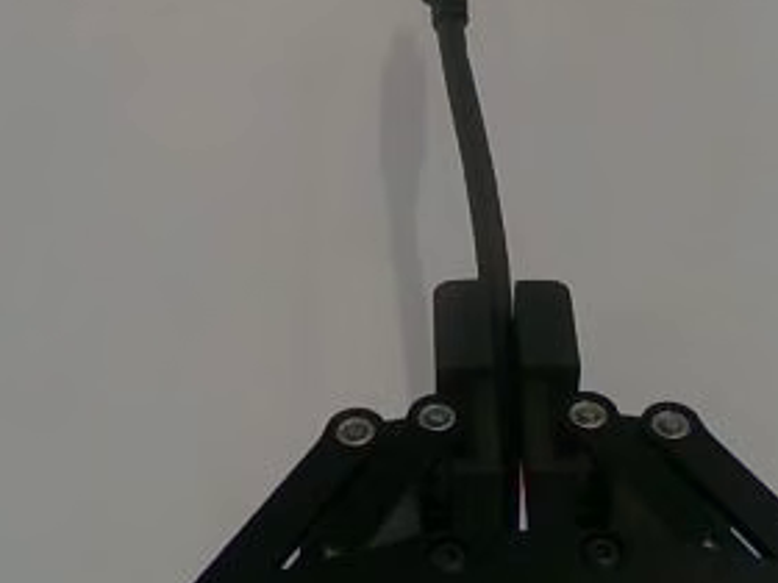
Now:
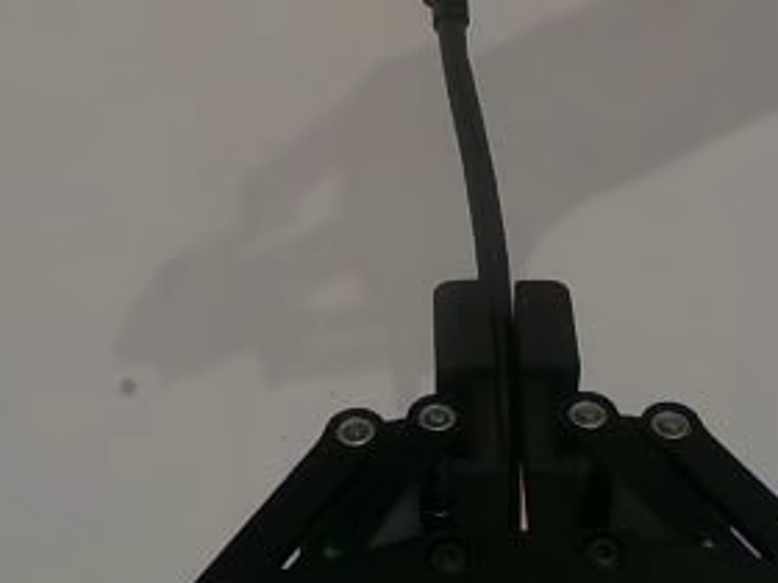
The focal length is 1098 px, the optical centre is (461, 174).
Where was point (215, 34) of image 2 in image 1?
out of view
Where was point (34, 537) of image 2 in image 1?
out of view
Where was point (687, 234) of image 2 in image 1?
out of view
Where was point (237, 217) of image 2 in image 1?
out of view
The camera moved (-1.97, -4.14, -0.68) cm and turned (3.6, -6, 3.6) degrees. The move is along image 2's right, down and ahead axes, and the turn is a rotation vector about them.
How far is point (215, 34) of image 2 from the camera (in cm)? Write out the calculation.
In image 1: out of view, so can't triangulate
Estimated depth ~ 34.4 cm
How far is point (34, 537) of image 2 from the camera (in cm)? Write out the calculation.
In image 1: out of view, so can't triangulate
Estimated depth ~ 26.8 cm
